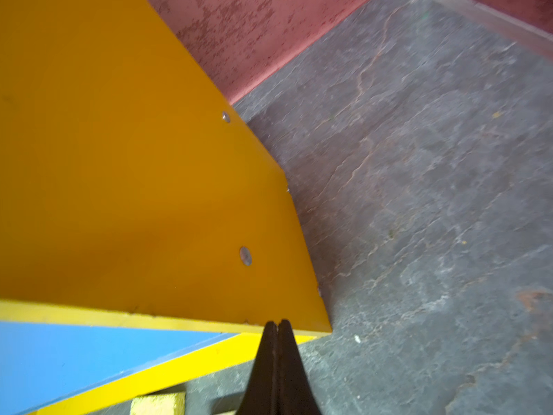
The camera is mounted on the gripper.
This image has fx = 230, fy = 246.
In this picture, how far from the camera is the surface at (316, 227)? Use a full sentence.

The camera sees the surface at (316, 227) at a depth of 27.8 centimeters.

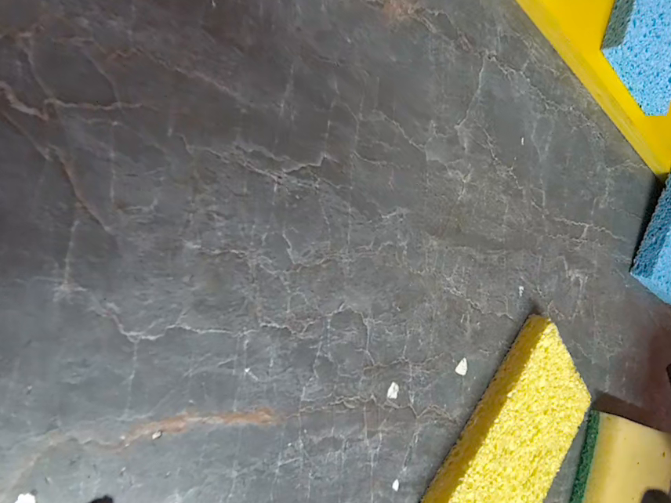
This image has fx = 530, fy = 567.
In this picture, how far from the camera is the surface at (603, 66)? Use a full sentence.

The camera sees the surface at (603, 66) at a depth of 30.7 centimeters.

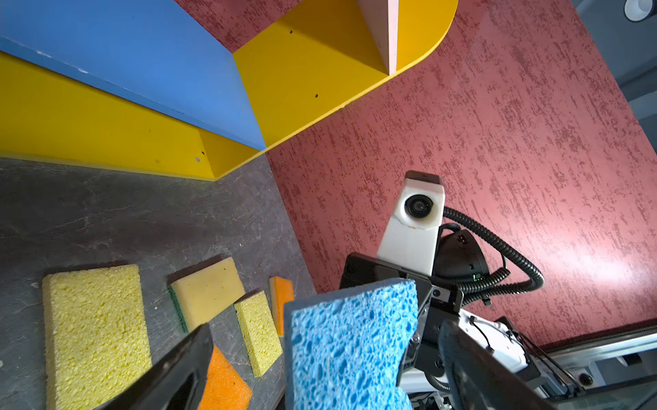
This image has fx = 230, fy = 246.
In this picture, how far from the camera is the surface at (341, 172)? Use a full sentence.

The camera sees the surface at (341, 172) at a depth of 77.3 centimeters.

